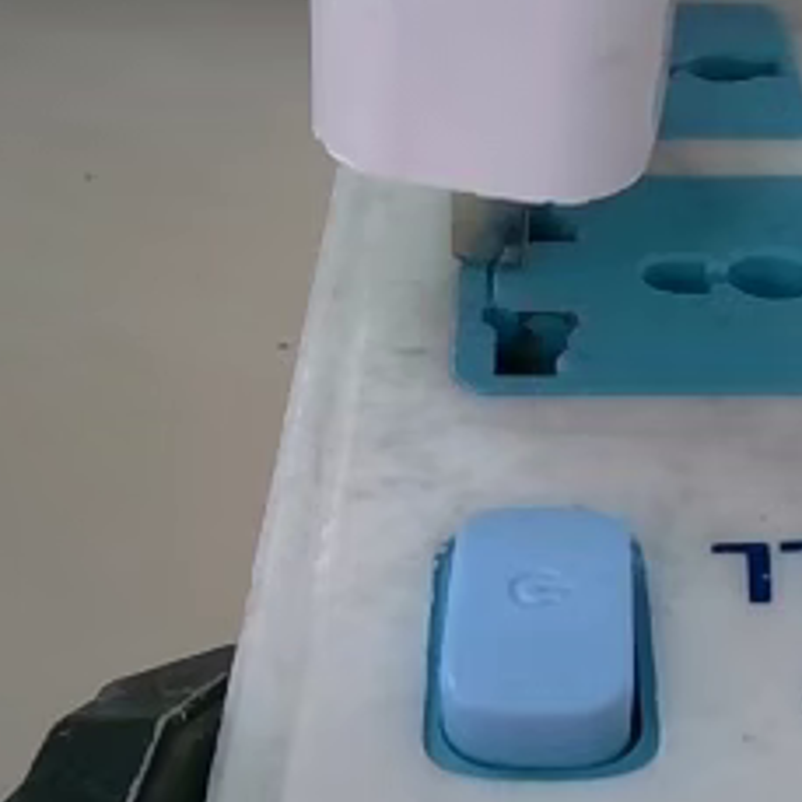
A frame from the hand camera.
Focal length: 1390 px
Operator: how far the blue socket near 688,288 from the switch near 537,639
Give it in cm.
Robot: 4.5 cm
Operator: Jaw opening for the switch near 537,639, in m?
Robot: 0.011 m
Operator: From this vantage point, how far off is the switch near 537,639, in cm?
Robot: 7.4 cm
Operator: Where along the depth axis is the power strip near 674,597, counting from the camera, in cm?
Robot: 8.1 cm
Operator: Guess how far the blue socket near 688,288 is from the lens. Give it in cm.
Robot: 11.0 cm
